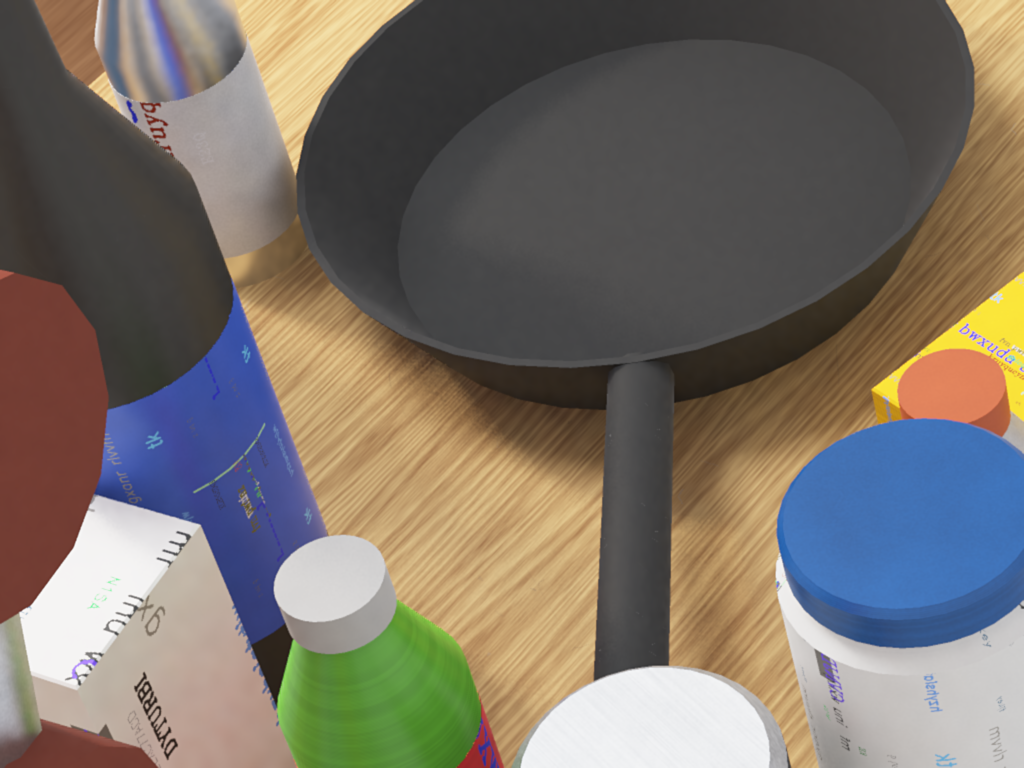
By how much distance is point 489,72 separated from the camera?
120.5 cm

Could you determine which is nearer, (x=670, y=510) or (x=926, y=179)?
(x=670, y=510)

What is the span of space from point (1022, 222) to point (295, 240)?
0.263 metres

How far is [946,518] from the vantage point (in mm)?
817

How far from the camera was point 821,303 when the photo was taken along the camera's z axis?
1.041m

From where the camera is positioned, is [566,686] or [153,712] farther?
[566,686]

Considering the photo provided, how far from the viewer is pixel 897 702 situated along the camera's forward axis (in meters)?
0.818

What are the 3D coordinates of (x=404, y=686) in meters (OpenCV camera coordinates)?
(-0.028, 0.080, 0.851)

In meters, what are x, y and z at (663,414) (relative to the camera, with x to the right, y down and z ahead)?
(0.048, 0.010, 1.014)

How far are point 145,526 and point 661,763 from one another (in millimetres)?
179

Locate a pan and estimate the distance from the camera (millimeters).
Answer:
(631,210), 1147 millimeters

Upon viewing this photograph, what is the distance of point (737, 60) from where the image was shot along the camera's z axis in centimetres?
119.4

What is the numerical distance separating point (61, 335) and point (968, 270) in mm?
465

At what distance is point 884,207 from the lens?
1120mm

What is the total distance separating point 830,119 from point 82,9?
0.509 meters

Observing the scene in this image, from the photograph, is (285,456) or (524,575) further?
(524,575)

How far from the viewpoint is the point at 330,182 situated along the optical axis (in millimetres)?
1146

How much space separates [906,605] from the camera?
0.799 meters
